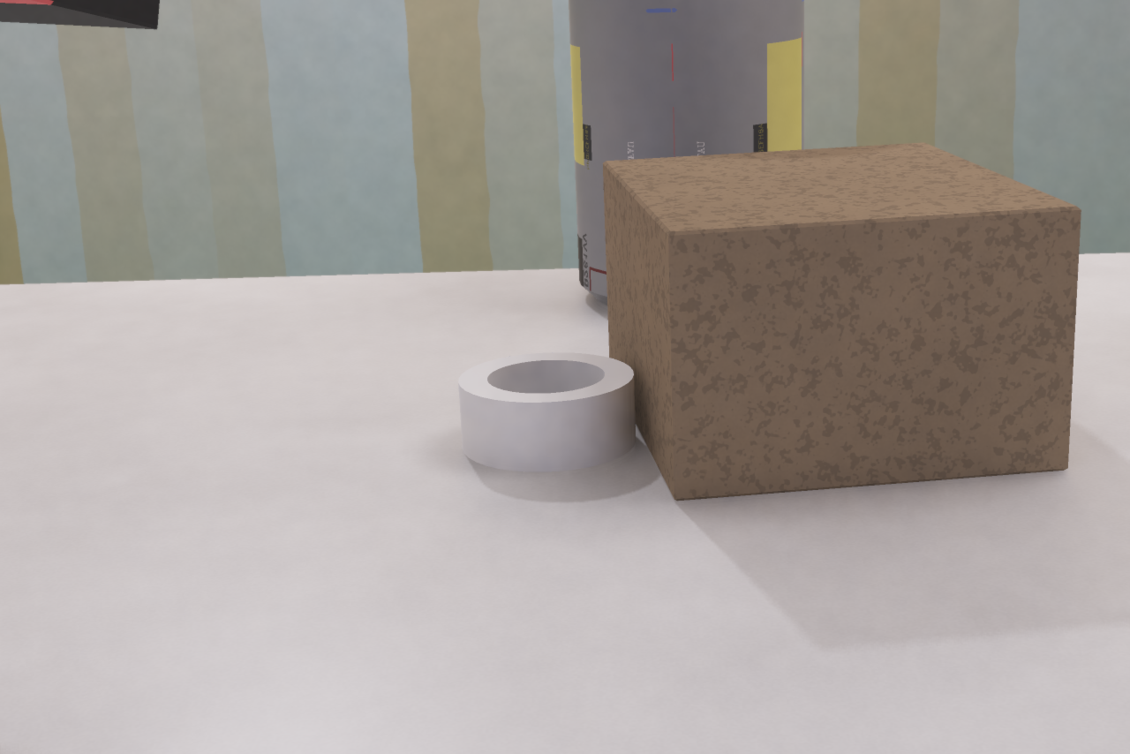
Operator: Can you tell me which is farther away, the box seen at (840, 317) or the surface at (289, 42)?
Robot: Looks like the surface at (289, 42).
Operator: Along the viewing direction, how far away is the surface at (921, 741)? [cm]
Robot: 27.7cm, roughly.
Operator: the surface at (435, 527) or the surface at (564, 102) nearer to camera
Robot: The surface at (435, 527) is nearer.
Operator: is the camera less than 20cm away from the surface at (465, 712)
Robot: no
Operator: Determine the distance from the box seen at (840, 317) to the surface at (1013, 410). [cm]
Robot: About 5.2cm apart.
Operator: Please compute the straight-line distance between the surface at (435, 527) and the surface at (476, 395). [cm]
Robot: It's about 4.9cm.
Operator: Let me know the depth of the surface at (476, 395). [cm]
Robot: Looks like 41.9cm.
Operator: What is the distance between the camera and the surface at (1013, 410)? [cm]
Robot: Somewhere near 39.5cm.
